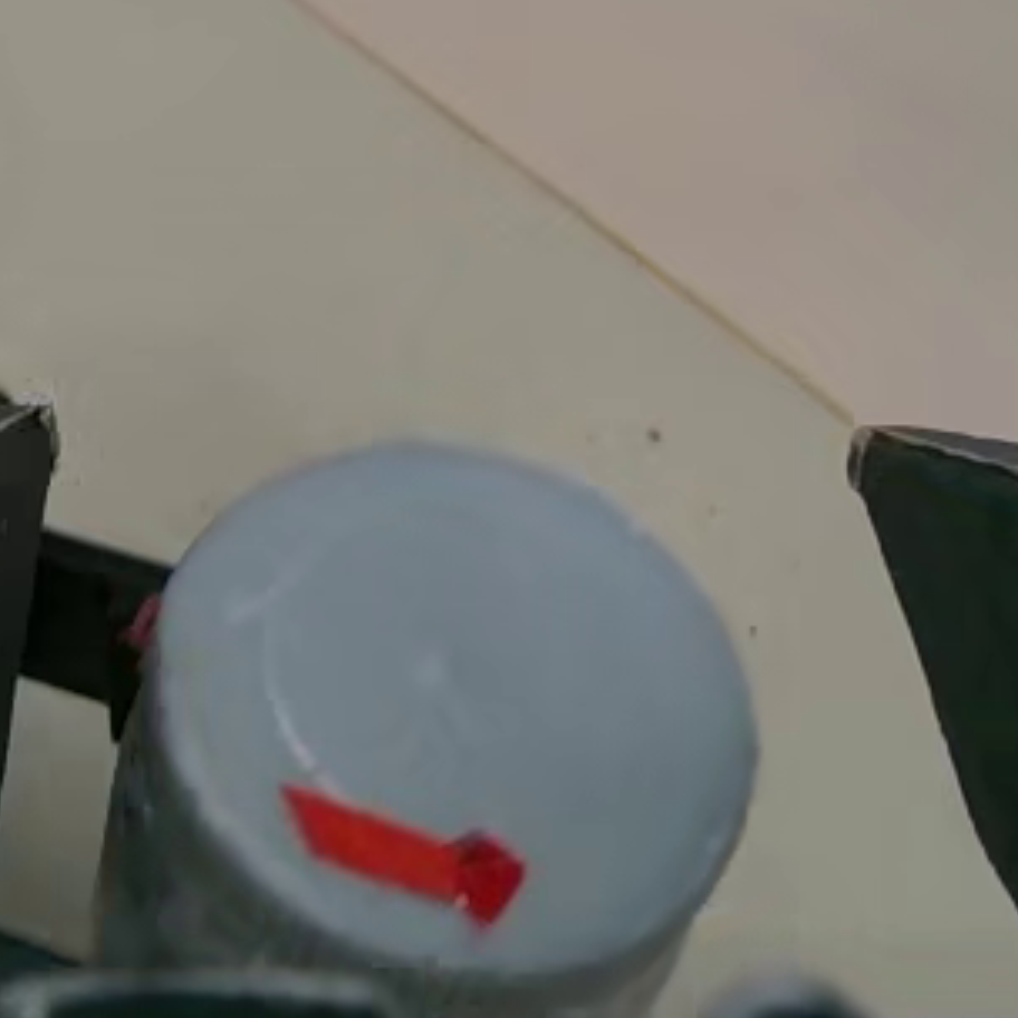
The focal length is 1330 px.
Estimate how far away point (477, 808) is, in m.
0.088
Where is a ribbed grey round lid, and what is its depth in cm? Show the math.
Location: (440, 728)
Endpoints: (143, 675), (748, 807)
Span in the image = sqrt((748 - 143)**2 + (807 - 675)**2) = 619 px
Real span ~ 4.4 cm
Distance = focal length * real span / span in the image = 1330 * 4.4 / 619 = 9.5 cm
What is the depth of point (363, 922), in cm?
8.1
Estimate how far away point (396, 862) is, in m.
0.084
